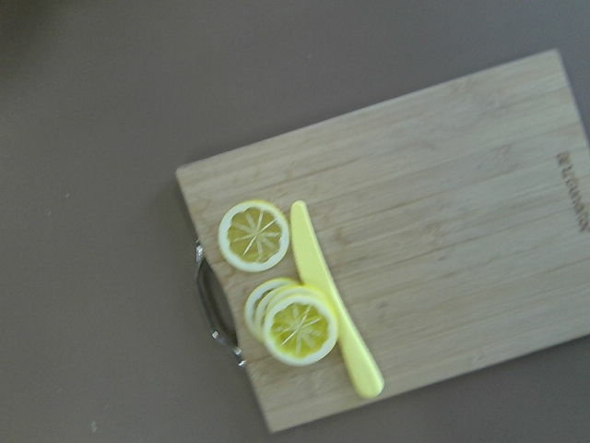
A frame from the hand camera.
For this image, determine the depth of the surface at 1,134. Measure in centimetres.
It's 36.9cm away.

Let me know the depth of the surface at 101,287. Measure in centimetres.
Somewhere near 37.3cm.

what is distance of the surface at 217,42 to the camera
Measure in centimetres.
The depth is 36.3cm.

